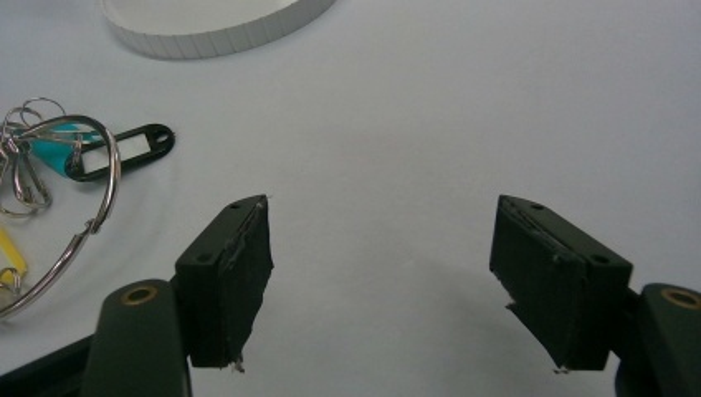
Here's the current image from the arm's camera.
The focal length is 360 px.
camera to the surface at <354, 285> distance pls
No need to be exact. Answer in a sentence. It's roughly 0.13 m from the lens.
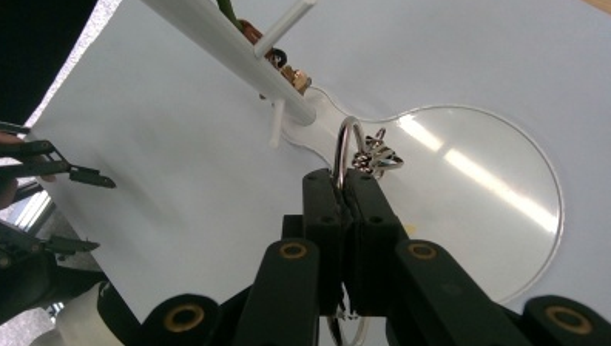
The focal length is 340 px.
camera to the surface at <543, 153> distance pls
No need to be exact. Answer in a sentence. It's roughly 0.25 m from the lens.
